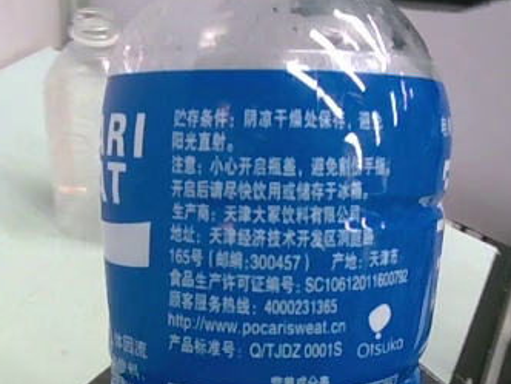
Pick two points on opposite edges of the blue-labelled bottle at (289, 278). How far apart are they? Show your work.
True size: about 5.2 cm
Edges: (108, 278), (436, 278)
Size in the image = 436 - 108 = 328 px
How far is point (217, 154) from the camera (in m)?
0.079
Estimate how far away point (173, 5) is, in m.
0.087
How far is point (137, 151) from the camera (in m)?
0.084
